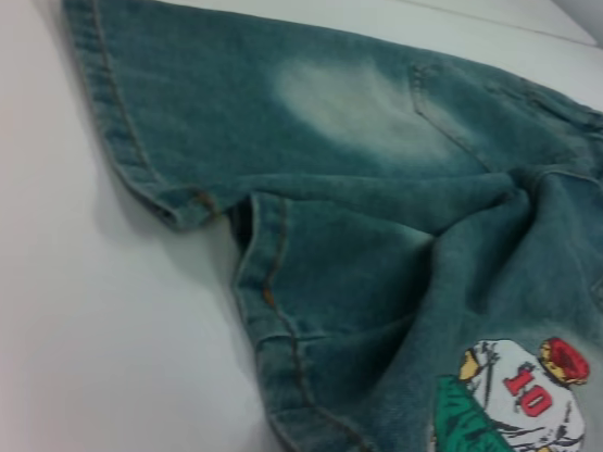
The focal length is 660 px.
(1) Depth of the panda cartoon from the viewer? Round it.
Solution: Not in this picture
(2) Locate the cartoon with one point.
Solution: (514, 400)
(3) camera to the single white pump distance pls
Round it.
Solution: Not in frame
